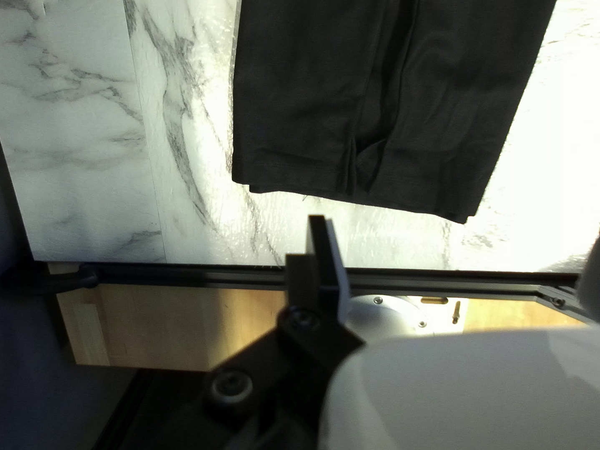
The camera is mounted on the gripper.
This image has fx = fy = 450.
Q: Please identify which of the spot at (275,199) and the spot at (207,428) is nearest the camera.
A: The spot at (207,428)
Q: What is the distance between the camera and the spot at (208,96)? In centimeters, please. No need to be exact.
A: Roughly 42cm
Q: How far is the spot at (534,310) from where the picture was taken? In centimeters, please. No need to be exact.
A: Roughly 48cm
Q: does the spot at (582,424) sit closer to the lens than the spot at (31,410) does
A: Yep
